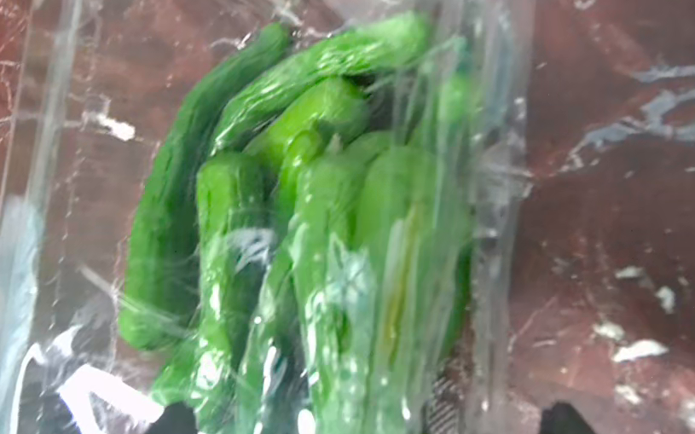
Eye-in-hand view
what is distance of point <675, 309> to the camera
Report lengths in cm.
14.9 centimeters.

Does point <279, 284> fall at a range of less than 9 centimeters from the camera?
No.

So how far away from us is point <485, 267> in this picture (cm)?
17.0 centimeters.

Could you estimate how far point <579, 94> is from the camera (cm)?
15.6 centimeters.

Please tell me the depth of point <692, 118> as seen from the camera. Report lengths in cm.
14.5 centimeters.

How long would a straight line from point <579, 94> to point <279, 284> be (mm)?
95 millimeters.

